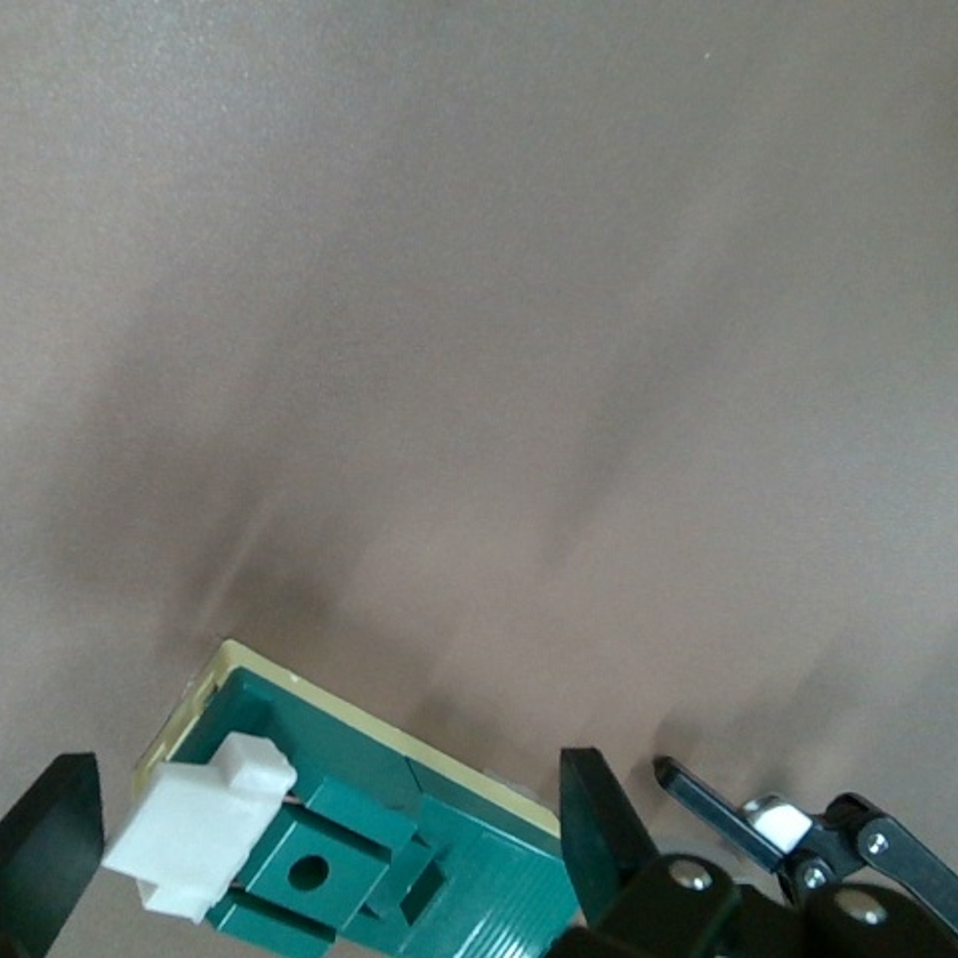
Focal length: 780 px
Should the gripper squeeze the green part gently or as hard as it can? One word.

Gently

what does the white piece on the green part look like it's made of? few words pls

Molded white plastic

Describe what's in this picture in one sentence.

A green part with a cream edge and a white piece attached sits between black gripper fingers over a plain greyish-brown surface, with a black clamp-like mechanism at the lower right.

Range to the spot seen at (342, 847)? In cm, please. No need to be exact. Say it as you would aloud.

Sixteen centimetres.

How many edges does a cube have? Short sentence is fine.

A cube has 12 edges.

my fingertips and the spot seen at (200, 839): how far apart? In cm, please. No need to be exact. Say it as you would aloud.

Three centimetres.

